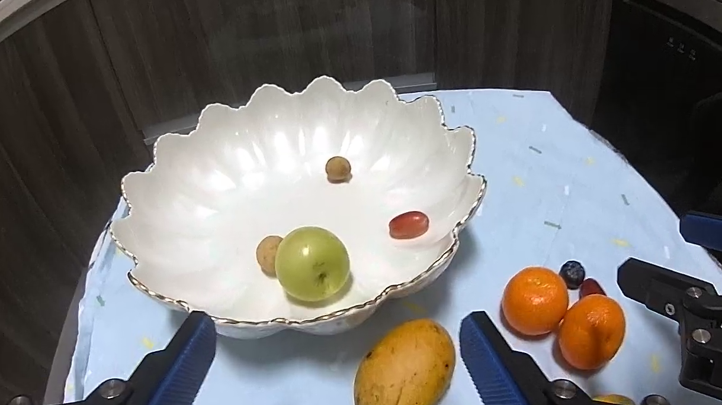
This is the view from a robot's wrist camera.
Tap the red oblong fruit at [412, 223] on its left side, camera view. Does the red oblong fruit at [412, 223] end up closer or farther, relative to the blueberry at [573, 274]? closer
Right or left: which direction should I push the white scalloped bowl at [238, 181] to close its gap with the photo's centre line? right
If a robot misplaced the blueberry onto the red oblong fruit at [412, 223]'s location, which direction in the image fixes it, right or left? right
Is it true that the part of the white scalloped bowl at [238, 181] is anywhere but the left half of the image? no
